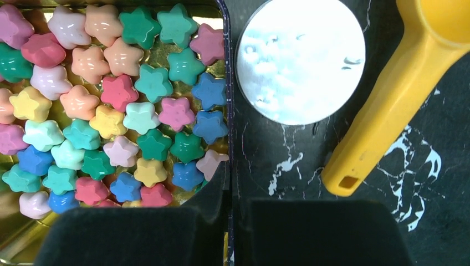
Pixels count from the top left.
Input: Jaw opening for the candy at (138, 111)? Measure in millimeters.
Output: Somewhere near 23 millimeters.
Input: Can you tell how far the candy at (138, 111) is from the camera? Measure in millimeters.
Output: The candy at (138, 111) sits about 156 millimeters away.
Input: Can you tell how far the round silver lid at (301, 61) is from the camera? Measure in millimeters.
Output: The round silver lid at (301, 61) sits about 152 millimeters away.
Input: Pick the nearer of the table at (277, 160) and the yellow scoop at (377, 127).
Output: The yellow scoop sits closer.
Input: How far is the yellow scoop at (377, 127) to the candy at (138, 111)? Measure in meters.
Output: Looks like 0.149 meters.
